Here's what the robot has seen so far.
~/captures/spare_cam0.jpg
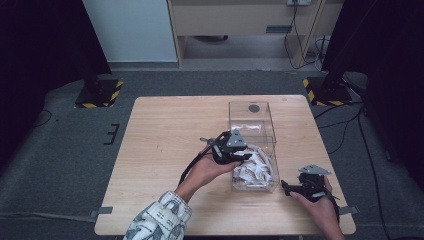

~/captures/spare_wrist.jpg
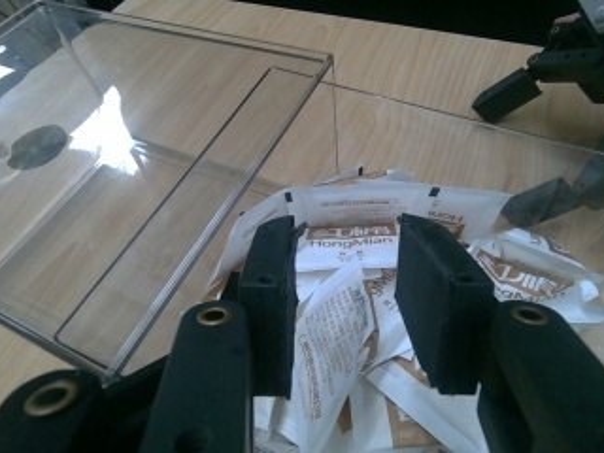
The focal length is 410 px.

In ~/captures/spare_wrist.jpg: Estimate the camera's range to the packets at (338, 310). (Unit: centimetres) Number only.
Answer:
15.5
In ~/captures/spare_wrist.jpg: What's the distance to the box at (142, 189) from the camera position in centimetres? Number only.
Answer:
29.7
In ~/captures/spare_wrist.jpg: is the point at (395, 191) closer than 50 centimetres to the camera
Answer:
yes
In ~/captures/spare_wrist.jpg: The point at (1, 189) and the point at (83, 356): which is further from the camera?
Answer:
point at (1, 189)
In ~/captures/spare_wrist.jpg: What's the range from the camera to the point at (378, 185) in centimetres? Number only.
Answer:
18.4
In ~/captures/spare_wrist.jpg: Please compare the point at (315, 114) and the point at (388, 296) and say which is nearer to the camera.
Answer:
point at (388, 296)
